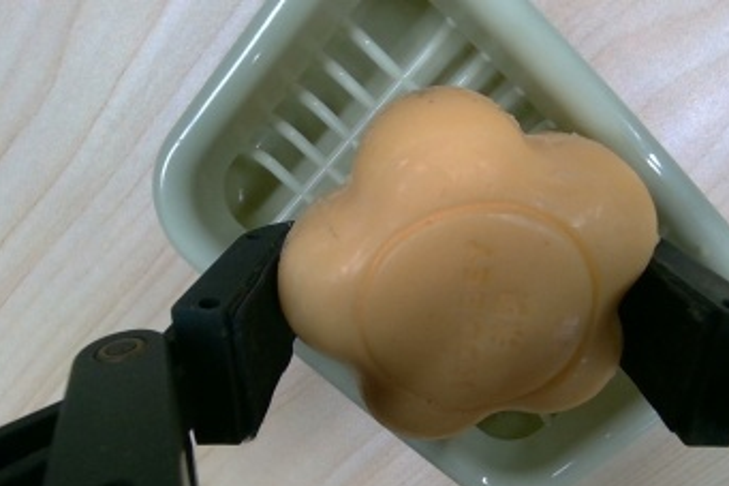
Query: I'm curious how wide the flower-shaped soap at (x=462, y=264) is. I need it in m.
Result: 0.062 m.
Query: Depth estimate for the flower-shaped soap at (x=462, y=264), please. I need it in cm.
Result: 7.1 cm.
